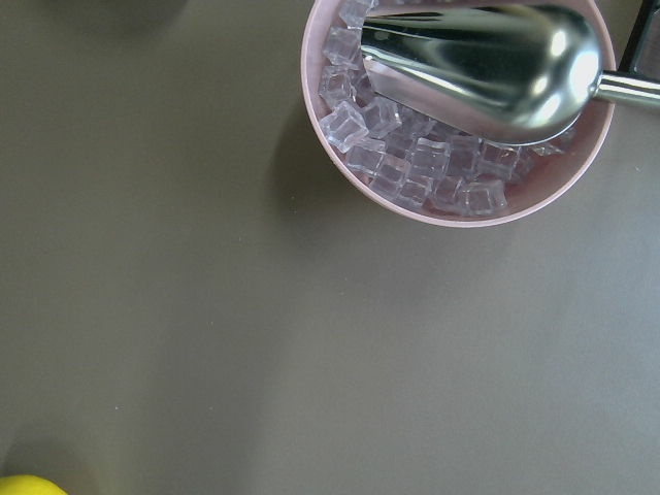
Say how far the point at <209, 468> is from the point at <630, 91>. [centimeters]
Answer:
38.1 cm
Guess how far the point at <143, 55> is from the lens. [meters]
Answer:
0.382 m
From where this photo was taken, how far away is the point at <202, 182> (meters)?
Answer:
0.375 m
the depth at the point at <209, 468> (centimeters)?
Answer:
35.6 cm
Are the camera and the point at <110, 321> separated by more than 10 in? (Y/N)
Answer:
Y
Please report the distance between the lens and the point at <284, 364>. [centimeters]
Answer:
36.6 cm
